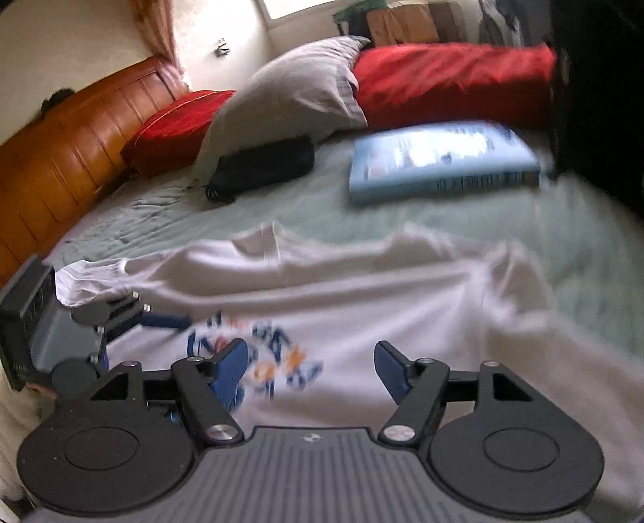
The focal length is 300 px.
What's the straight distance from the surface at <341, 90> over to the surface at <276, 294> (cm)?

44.8 centimeters

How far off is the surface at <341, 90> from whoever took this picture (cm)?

49.6 centimeters

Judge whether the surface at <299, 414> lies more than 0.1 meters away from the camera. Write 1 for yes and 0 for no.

1

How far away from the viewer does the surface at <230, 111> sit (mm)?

605 millimeters

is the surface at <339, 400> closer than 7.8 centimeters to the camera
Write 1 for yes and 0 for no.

0

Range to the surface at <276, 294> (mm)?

272 millimeters

